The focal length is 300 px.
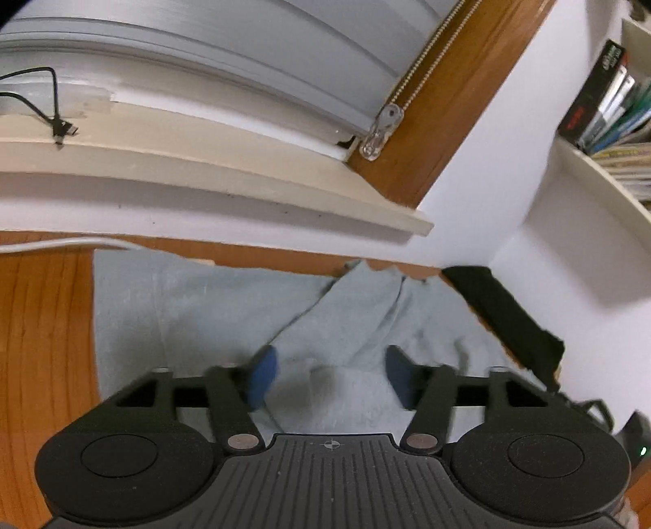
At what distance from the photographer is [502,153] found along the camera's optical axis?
1.677ft

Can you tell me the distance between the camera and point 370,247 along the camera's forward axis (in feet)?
1.660

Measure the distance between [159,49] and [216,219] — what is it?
204 mm

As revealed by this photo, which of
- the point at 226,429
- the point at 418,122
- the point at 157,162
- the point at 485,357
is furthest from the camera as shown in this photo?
the point at 485,357

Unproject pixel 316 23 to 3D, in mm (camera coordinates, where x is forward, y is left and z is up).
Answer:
(259, 19, 289)

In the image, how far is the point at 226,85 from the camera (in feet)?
0.932

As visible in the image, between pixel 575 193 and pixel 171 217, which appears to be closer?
pixel 171 217

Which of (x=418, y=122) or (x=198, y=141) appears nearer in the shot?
(x=198, y=141)

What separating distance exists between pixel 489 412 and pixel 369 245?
44.4 centimetres

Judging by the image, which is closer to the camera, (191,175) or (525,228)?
(191,175)

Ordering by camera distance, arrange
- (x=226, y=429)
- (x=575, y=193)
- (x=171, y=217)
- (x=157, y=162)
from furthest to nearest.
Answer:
(x=575, y=193) → (x=171, y=217) → (x=157, y=162) → (x=226, y=429)

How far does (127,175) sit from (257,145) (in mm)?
157

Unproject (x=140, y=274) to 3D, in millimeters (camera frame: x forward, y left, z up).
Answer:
(203, 148, 3)

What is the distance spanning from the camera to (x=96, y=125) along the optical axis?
0.552 feet

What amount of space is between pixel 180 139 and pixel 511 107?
53.6 centimetres

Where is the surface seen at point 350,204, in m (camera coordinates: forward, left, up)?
(0.351, -0.021, 0.086)

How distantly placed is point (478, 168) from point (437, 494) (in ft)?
1.931

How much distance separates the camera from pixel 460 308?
1.760 feet

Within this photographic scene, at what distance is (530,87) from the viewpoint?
1.322 ft

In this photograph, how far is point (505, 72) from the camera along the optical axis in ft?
1.060

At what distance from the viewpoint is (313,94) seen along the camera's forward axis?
32.7 centimetres

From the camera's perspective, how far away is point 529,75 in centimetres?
37.9

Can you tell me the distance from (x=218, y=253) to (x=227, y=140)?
0.401 ft
